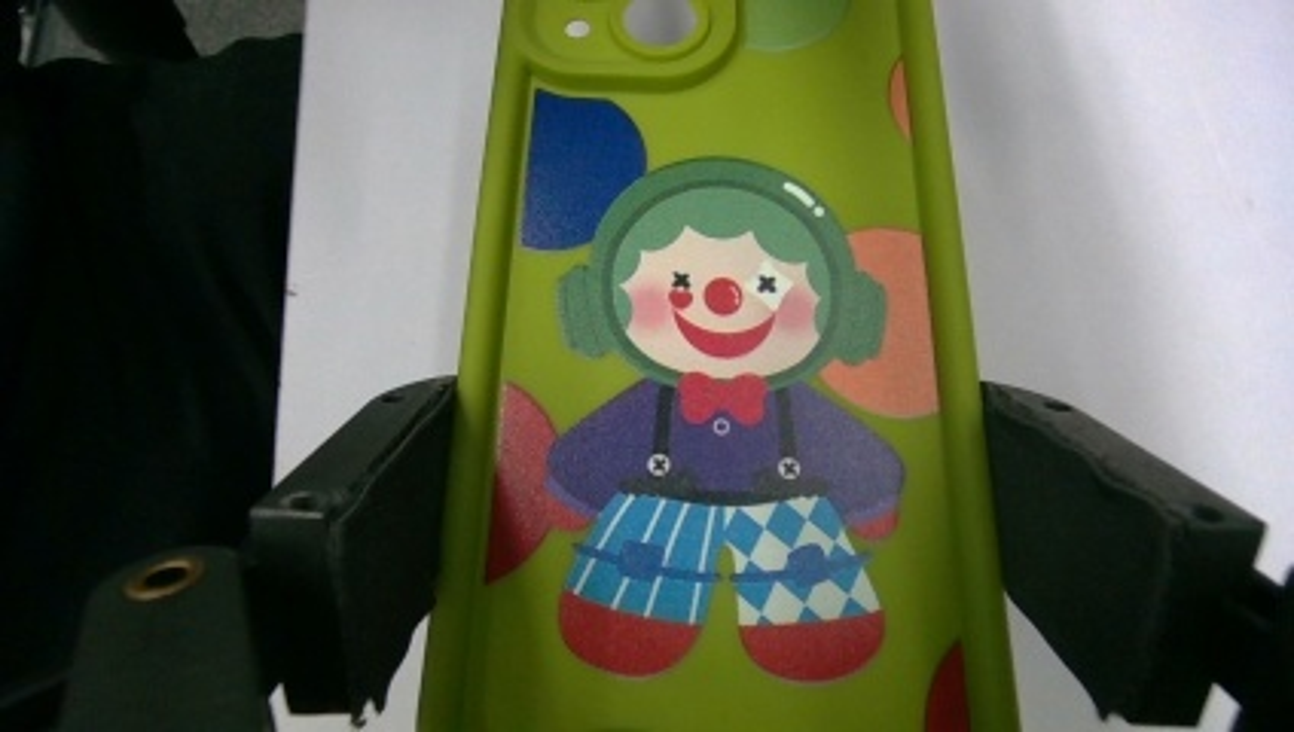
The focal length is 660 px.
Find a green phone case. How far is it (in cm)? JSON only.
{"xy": [721, 571], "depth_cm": 7.7}
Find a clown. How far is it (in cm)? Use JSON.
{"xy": [721, 462], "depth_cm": 8.2}
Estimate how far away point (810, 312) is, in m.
0.088
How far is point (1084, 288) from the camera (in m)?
0.168
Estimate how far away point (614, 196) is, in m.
0.093
